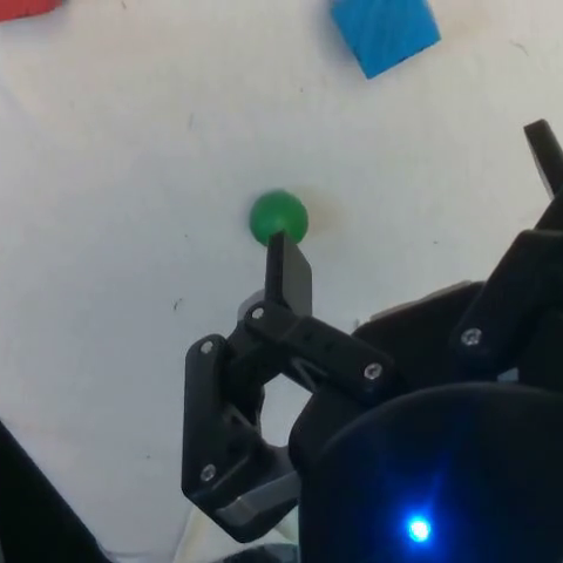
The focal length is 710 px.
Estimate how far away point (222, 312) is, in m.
0.619
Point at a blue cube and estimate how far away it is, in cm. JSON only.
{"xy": [386, 31], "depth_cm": 41.5}
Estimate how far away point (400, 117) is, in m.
0.503
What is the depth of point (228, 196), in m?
0.545
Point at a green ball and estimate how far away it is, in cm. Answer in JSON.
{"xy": [279, 217], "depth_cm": 51.7}
